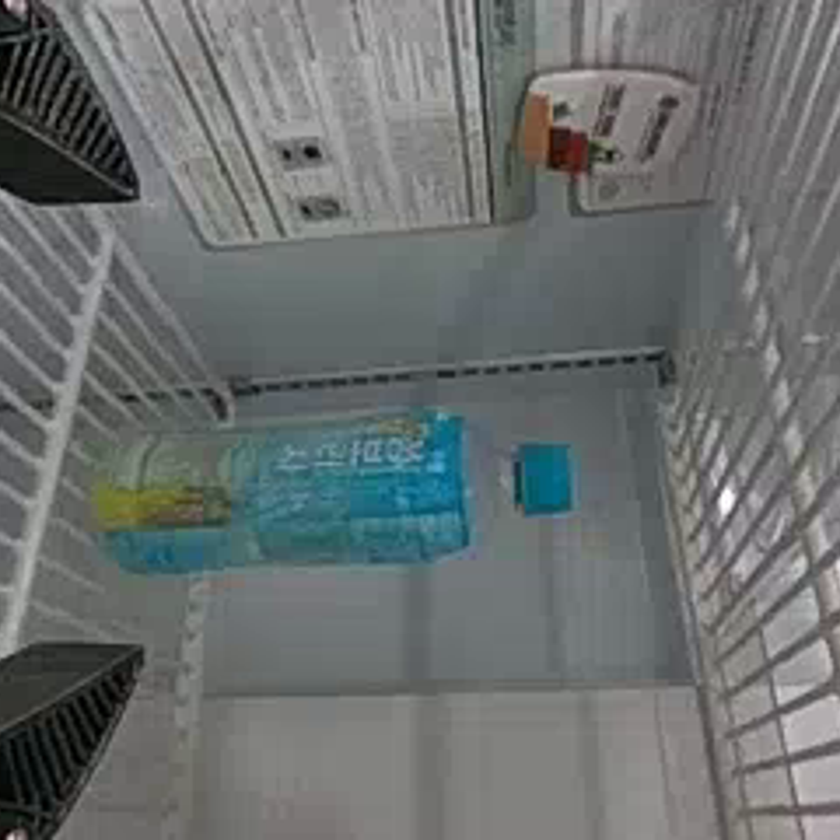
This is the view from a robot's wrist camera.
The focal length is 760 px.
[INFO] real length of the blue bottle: 16cm
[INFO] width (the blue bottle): 6cm
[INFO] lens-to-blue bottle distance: 31cm
